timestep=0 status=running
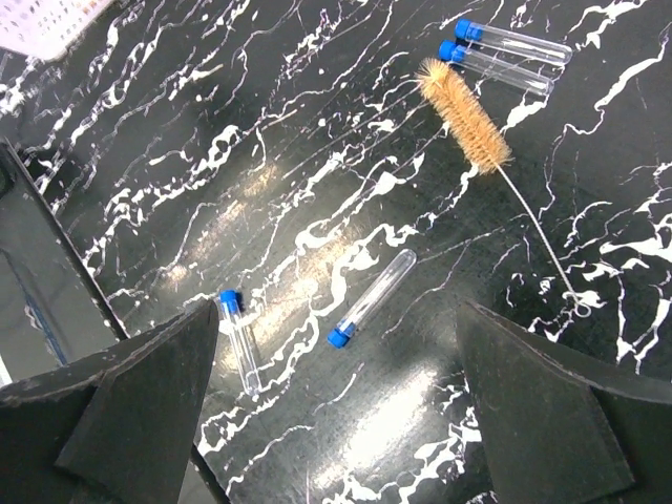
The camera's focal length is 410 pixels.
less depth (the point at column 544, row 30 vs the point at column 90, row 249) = The point at column 544, row 30.
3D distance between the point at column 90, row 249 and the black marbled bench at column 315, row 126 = 254 mm.
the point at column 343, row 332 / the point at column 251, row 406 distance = 98 mm.
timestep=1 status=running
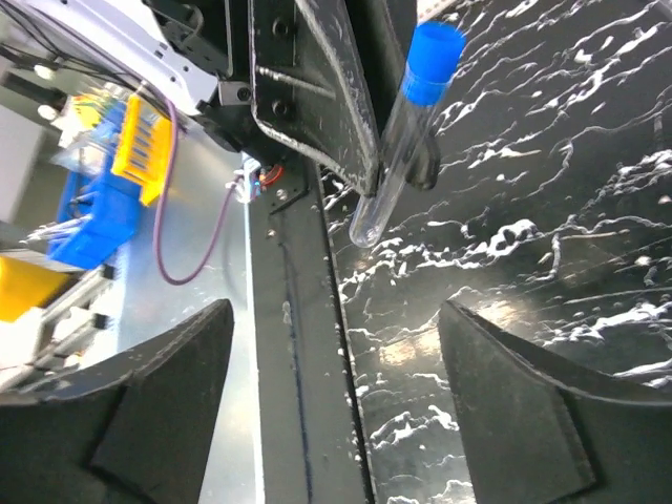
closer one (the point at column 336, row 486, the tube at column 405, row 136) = The tube at column 405, row 136.
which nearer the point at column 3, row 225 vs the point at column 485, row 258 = The point at column 485, row 258.
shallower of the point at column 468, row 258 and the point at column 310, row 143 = The point at column 310, row 143.
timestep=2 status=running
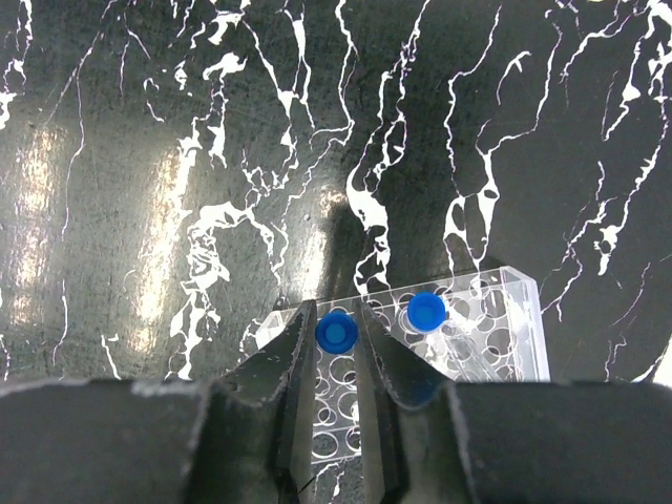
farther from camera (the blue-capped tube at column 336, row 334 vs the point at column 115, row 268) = The point at column 115, row 268.
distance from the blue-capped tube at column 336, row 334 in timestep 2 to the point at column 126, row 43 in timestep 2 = 194 mm.
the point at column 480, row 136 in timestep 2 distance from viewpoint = 210 mm.
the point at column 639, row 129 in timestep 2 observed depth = 205 mm.
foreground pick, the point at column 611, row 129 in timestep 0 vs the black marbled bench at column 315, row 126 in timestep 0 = The point at column 611, row 129 in timestep 0.
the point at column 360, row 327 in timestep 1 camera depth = 416 mm.
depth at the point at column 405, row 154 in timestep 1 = 122 mm.
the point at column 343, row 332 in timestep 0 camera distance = 295 mm.
